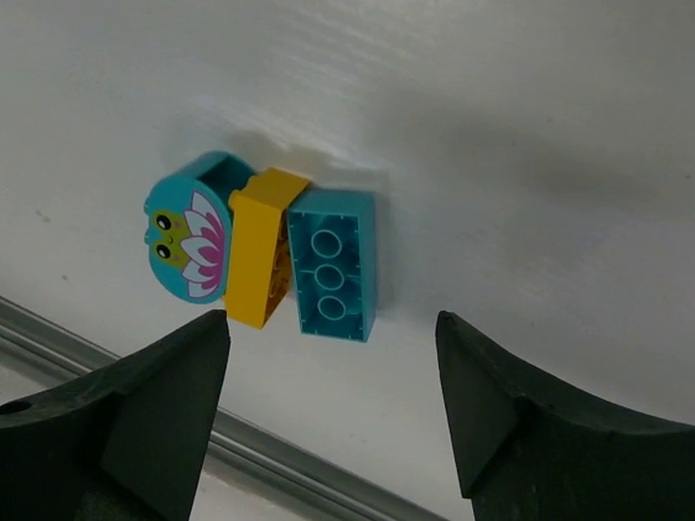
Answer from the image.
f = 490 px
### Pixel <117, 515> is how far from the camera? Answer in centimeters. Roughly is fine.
8 cm.

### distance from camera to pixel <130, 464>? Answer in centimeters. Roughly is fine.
9 cm.

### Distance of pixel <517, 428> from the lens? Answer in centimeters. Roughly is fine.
8 cm.

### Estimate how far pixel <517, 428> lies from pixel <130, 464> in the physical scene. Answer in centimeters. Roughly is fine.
7 cm.

